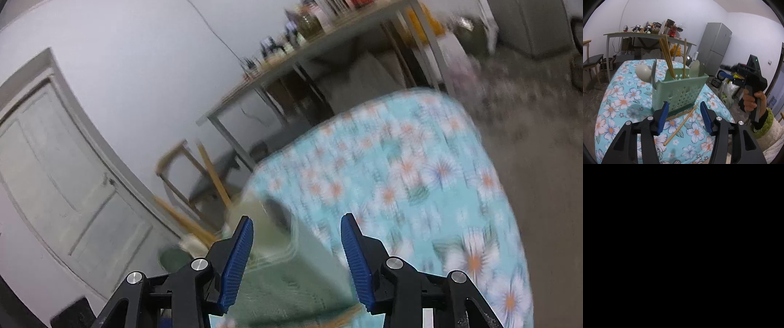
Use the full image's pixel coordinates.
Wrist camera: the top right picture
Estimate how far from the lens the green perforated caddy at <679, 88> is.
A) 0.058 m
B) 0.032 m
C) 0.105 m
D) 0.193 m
D)
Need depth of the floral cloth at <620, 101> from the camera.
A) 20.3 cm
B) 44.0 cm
A)
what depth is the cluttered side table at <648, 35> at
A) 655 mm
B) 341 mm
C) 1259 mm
A)
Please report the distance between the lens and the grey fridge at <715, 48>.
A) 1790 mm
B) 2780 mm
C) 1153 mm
A)
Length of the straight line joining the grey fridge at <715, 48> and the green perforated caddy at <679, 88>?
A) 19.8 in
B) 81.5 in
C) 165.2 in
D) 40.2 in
B)
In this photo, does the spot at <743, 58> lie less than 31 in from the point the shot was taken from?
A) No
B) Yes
A)
